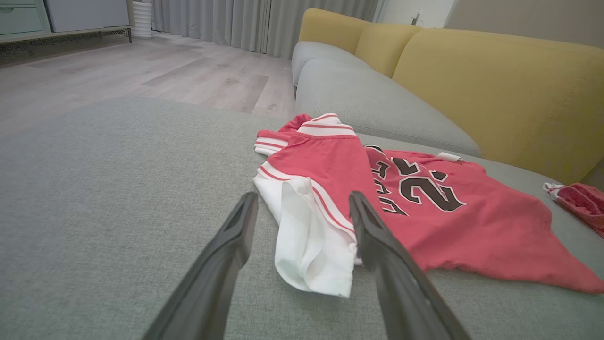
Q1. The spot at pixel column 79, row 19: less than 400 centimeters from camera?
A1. yes

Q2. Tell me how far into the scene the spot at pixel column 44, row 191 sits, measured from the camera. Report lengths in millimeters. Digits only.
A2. 195

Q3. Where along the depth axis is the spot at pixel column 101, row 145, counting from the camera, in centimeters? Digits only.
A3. 26.2

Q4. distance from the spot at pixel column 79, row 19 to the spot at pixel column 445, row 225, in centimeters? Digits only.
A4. 264.7

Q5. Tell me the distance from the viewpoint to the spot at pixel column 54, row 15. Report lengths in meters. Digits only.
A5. 1.433

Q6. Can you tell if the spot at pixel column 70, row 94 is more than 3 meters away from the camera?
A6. no

